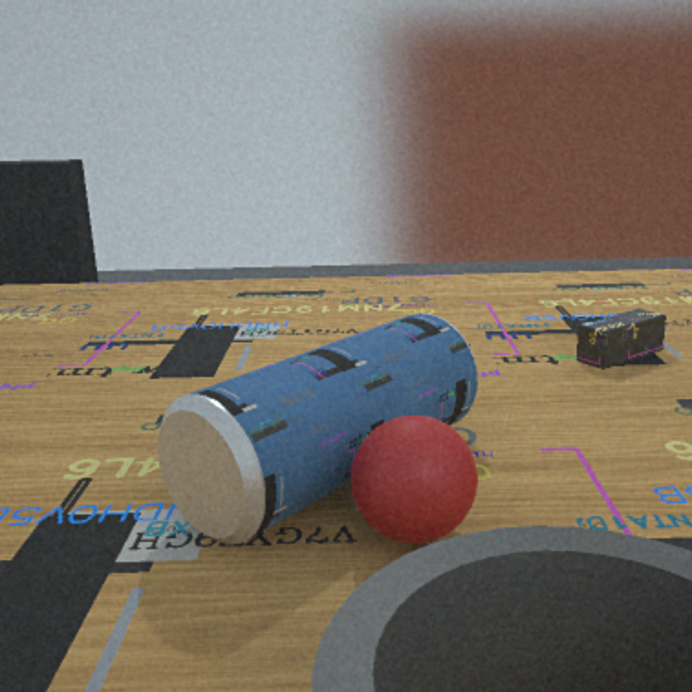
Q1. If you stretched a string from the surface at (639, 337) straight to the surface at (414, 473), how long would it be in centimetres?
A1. 24.5 cm

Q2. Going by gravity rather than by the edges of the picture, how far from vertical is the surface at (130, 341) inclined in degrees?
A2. 90 deg

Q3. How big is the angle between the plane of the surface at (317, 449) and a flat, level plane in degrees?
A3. 79 deg

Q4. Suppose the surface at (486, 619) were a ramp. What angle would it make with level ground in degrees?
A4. 90 deg

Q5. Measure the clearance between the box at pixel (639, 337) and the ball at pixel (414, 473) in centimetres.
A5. 17.9 cm

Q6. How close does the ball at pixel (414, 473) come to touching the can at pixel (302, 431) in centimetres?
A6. 0.5 cm

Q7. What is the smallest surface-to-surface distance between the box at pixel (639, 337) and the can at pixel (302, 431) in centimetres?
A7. 11.4 cm

